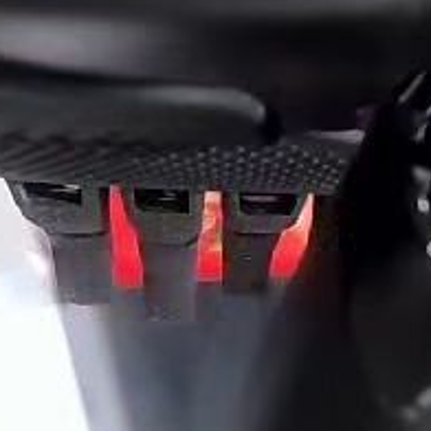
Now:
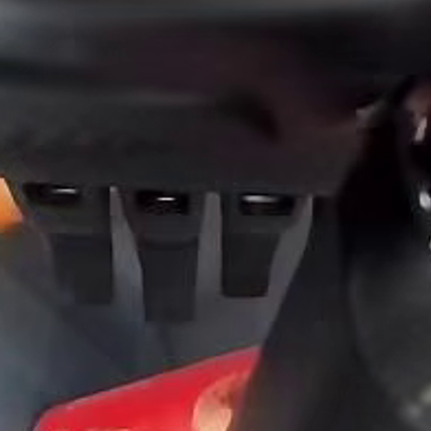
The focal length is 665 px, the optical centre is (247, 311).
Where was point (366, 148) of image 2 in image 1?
on the gripper
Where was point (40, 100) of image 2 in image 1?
on the gripper
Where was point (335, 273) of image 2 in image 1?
on the gripper
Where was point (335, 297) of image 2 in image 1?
on the gripper
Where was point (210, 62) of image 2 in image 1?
on the gripper
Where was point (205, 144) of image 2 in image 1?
on the gripper
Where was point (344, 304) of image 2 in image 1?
on the gripper
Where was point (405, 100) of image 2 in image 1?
on the gripper
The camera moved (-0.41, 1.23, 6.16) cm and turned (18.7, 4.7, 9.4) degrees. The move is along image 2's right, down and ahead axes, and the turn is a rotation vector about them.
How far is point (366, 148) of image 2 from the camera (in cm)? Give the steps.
Match in image 1: it moves with the camera, so can't triangulate
Depth ≈ 6.8 cm
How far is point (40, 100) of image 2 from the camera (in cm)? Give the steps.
Match in image 1: it moves with the camera, so can't triangulate
Depth ≈ 6.1 cm
